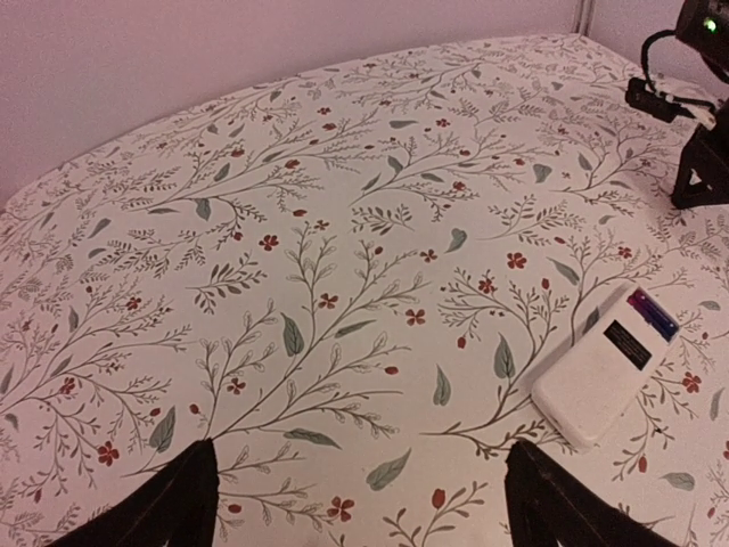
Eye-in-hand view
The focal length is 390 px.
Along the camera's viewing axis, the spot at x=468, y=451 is 0.202 m out.
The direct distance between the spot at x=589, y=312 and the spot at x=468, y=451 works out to 0.135 m.
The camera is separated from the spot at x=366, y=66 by 0.517 m.
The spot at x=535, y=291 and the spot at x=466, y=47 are 0.483 m apart.
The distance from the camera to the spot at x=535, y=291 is 0.265 m.
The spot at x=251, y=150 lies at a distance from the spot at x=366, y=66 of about 0.239 m.
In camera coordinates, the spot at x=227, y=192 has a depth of 0.362 m.
